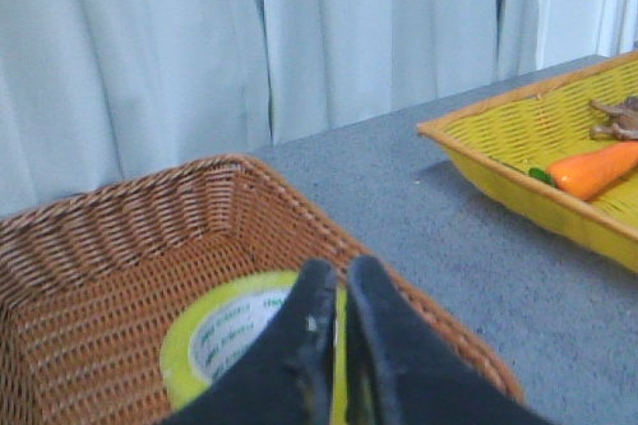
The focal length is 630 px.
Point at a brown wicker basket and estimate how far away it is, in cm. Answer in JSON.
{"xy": [58, 298], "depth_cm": 45.8}
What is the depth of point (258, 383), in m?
0.070
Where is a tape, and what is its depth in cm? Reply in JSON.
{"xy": [213, 332], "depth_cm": 35.8}
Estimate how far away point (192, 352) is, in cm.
33.4
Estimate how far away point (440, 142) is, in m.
0.548
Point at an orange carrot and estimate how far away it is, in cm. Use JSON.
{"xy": [579, 174], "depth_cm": 52.8}
